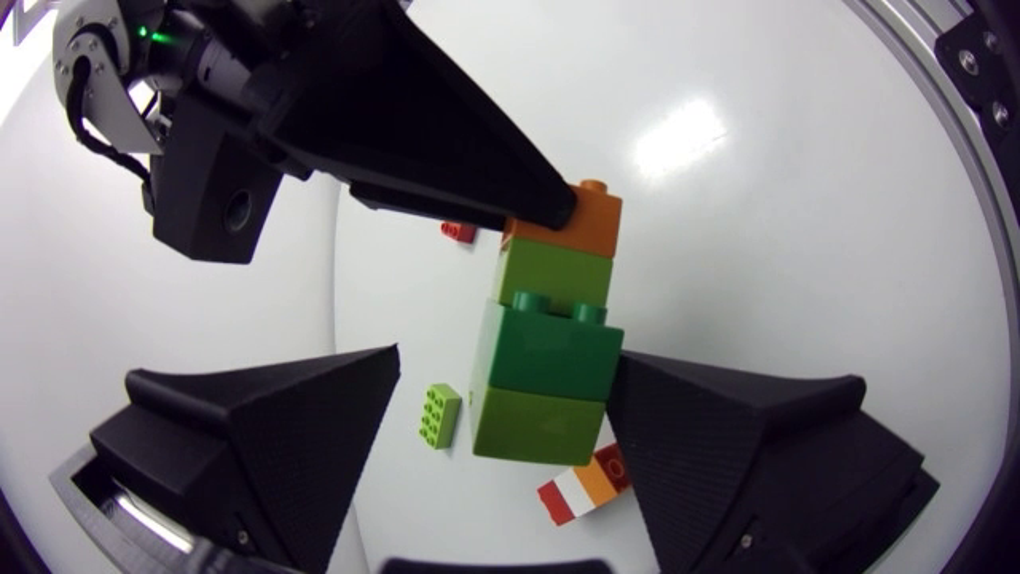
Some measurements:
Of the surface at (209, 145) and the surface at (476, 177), the surface at (209, 145) is higher.
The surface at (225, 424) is 8.2 inches above the table.
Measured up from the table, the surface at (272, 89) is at 8.2 inches.
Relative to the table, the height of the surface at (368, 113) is 7.2 inches.
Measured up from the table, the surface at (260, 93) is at 8.3 inches.
